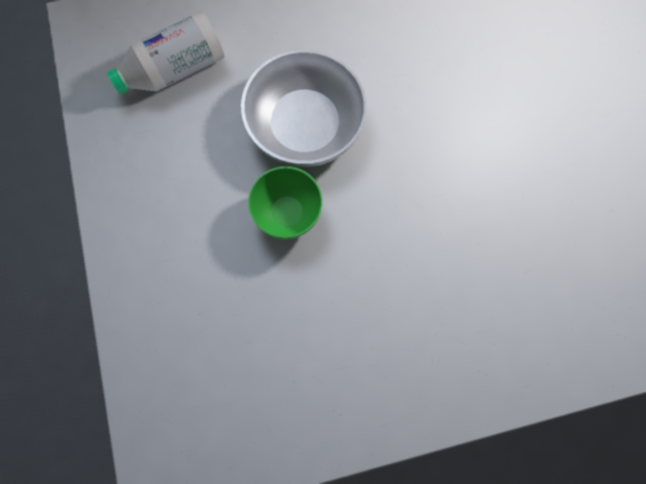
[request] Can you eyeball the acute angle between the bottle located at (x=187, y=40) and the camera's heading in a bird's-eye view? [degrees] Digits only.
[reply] 55
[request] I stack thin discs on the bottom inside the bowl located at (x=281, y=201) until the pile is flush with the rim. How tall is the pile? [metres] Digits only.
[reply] 0.04
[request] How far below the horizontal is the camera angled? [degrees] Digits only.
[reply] 76
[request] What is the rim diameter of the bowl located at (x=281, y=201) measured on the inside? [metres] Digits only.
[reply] 0.08
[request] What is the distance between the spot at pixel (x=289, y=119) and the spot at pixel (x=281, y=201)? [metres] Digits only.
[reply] 0.11
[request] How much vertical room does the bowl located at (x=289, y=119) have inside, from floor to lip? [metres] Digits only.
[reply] 0.04
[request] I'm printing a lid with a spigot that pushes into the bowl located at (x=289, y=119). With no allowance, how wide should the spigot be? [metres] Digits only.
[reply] 0.15
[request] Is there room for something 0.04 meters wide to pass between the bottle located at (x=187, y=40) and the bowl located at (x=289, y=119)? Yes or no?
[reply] yes
